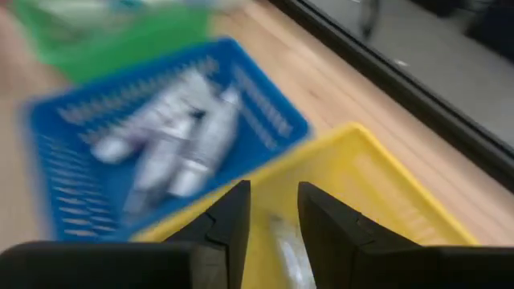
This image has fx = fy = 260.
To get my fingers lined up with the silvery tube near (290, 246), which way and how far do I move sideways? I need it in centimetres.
It's 1.2 cm to the right.
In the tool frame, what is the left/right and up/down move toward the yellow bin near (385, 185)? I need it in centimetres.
Shift 7.2 cm to the right and 2.5 cm down.
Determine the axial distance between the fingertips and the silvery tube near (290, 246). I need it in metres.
About 0.036 m, forward only.
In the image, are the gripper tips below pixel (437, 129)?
Yes.
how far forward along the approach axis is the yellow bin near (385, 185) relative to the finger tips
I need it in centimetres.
I'd say 4.9 cm.
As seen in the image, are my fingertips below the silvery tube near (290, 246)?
No.
